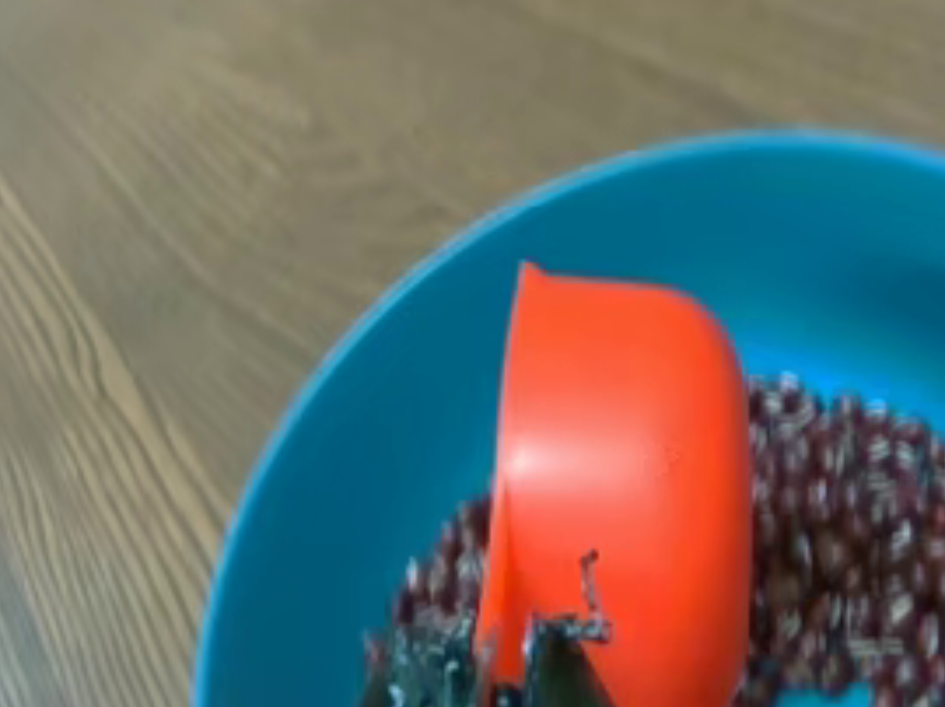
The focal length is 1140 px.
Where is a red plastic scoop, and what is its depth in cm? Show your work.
Pixel: (621, 435)
Endpoints: (493, 502), (751, 529)
Size in pixels = sqrt((751 - 493)^2 + (529 - 502)^2) = 259 px
Real size: about 3.0 cm
Distance = focal length * real size / size in pixels = 1140 * 3.0 / 259 = 13.2 cm
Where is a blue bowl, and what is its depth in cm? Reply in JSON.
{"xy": [894, 274], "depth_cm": 21.6}
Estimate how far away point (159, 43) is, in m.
0.583
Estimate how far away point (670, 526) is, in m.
0.123
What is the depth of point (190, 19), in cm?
58.7
